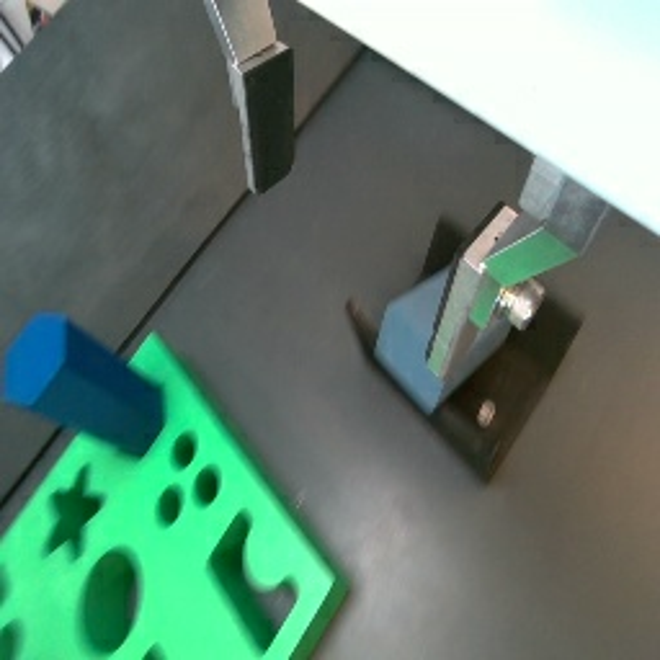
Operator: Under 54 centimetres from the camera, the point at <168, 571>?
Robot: Yep
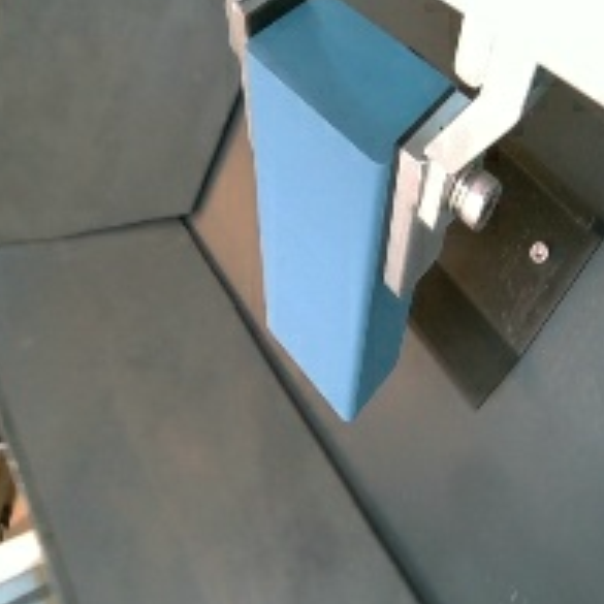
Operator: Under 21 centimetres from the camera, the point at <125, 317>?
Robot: Nope
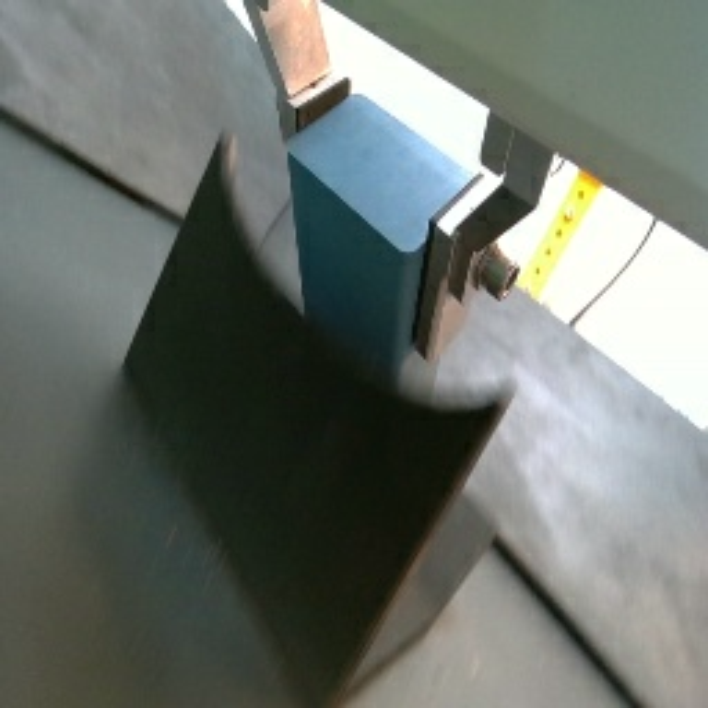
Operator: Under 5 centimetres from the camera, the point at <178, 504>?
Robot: Nope
